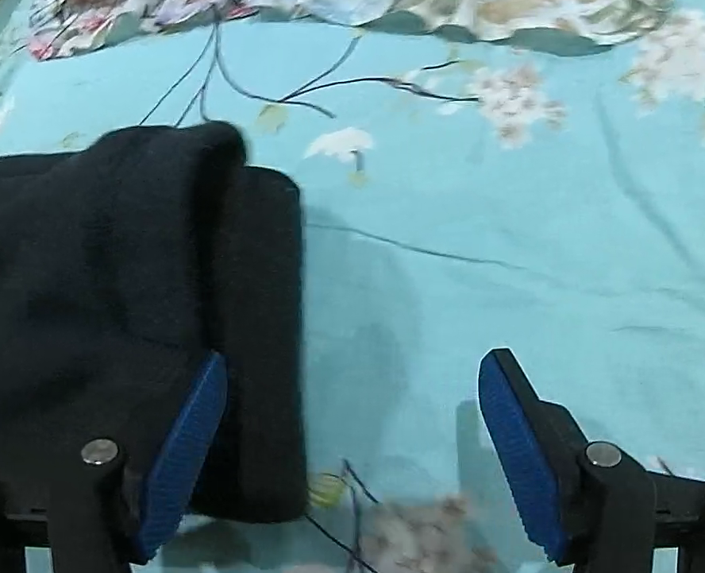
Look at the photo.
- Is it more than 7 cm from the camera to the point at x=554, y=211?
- yep
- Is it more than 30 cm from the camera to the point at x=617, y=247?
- nope
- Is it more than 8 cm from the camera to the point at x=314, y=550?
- yep
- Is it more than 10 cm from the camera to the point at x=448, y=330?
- yep
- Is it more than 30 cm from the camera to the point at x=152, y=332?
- nope
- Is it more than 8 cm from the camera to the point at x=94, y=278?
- yep
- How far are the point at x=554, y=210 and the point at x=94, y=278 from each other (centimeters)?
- 16.4 cm
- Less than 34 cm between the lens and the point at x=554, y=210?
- yep
